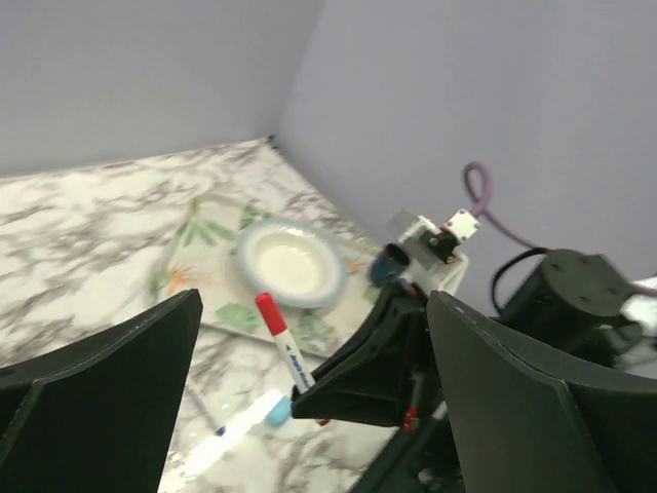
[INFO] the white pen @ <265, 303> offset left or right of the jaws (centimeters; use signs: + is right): -3.9
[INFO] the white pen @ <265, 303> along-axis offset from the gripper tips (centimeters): 7.1
